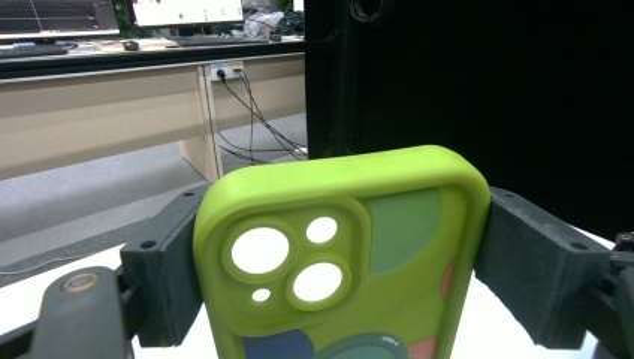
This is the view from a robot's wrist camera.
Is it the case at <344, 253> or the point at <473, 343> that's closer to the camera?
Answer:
the case at <344, 253>
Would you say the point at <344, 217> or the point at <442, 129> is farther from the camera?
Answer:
the point at <442, 129>
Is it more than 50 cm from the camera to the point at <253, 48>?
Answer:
yes
